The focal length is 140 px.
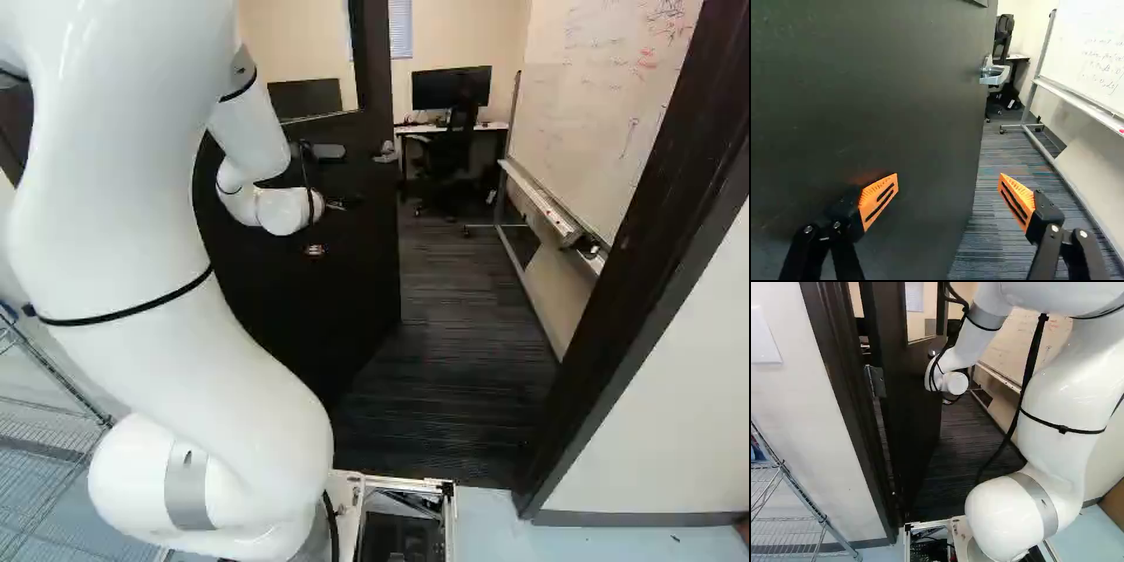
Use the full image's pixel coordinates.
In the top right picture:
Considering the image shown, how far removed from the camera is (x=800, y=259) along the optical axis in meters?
0.08

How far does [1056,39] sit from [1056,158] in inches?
42.33

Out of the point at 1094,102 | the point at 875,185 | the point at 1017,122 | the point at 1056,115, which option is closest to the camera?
the point at 875,185

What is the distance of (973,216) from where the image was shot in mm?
1060

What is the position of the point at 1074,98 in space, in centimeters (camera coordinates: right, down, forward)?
(97.4, -34.9, 100.0)

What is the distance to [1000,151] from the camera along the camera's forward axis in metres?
1.62

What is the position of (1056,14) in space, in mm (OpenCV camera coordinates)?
(996, -1149, 1151)

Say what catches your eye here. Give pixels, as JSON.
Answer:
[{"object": "silver lever handle", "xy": [994, 72]}]

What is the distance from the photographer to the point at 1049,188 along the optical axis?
3.921 ft

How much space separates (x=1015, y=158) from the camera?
151.8cm

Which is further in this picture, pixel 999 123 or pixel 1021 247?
pixel 999 123

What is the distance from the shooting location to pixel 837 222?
10.2 centimetres

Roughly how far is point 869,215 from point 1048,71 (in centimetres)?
176.1

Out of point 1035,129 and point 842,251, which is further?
point 1035,129

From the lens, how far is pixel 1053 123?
165.5 cm

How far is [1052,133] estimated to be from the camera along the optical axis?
1.67 metres

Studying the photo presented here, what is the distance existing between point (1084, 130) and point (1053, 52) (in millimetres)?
740

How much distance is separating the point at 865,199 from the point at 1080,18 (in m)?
1.62
